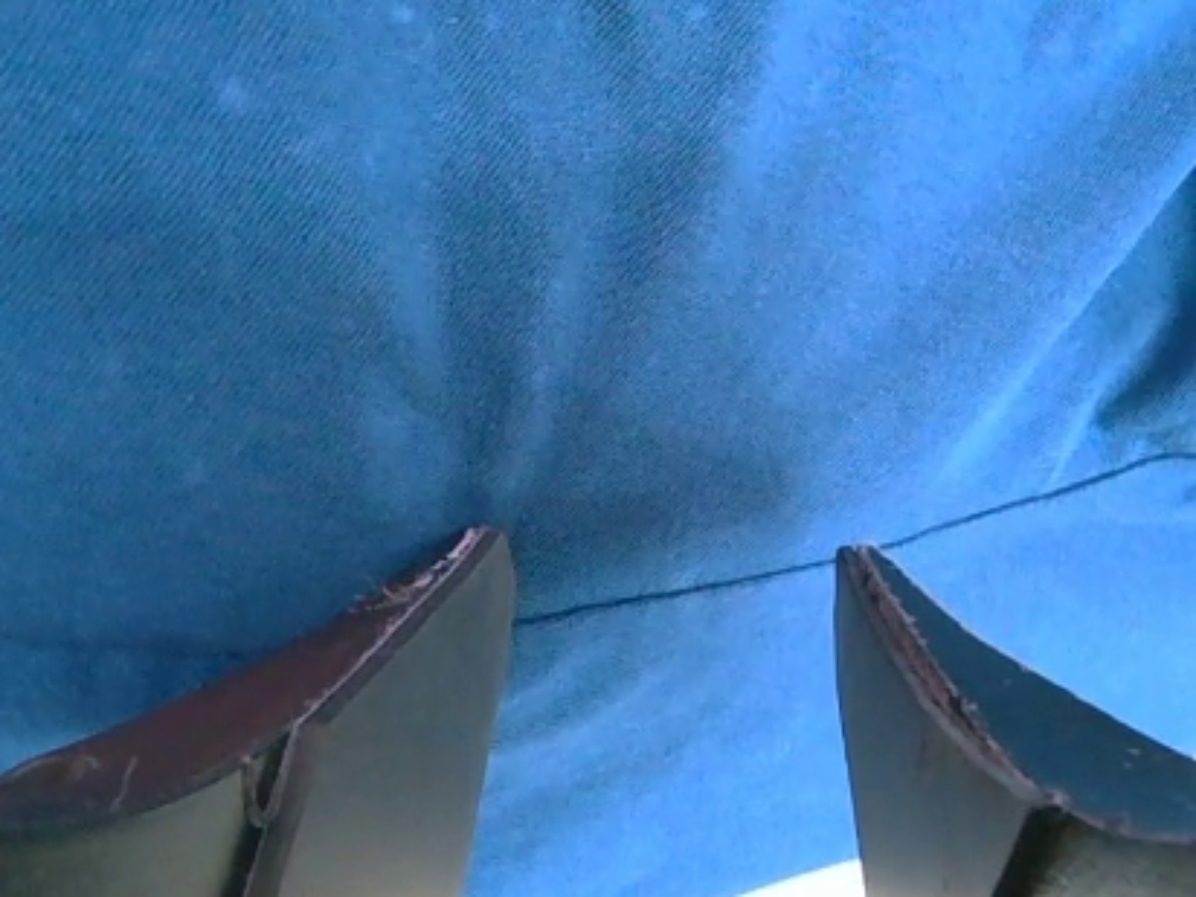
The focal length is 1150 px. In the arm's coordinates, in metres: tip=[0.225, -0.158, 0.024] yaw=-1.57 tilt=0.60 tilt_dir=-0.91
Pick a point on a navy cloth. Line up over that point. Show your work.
Navy cloth: at (1052, 161)
Where the gripper would land: (640, 536)
Error right in the picture ≈ 0.061 m
Error up in the picture ≈ 0.044 m
Picture right, in the arm's axes = (cos(yaw), sin(yaw)) = (cos(-1.57), sin(-1.57)) = (0.001, -1.000)
Picture up, in the arm's axes = (-sin(yaw), cos(yaw)) = (1.000, 0.001)
Move = error right * picture right + error up * picture up = 0.061 * (0.001, -1.000) + 0.044 * (1.000, 0.001) = (0.044, -0.061) m
Target = tip + move = (0.225, -0.158) + (0.044, -0.061) = (0.269, -0.219) m
Distance to move = sqrt(0.044^2 + (-0.061)^2) = 0.075 m
Already lined up (within 0.02 m)? 0.075 >= 0.02, so no
